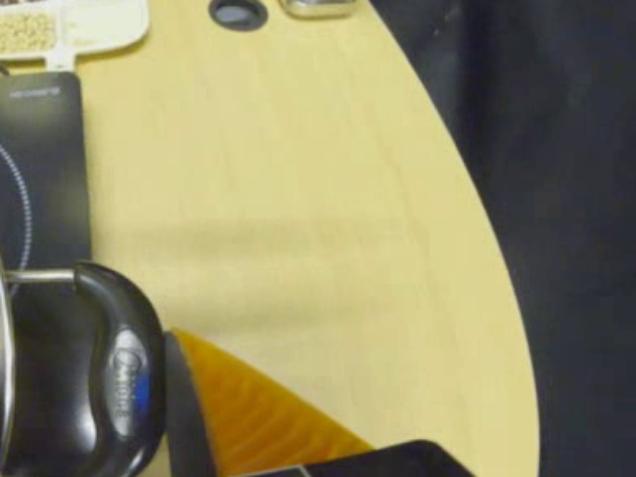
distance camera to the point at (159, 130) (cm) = 29
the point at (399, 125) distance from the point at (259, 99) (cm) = 10
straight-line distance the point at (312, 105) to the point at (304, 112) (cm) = 1
